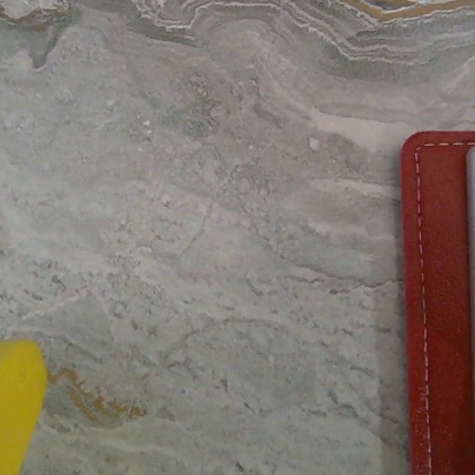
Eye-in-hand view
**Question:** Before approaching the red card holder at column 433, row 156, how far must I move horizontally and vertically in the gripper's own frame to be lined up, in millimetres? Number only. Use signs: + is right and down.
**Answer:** [36, -34]

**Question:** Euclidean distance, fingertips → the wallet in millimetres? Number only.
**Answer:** 43

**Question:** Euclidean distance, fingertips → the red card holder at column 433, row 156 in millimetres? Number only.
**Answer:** 58

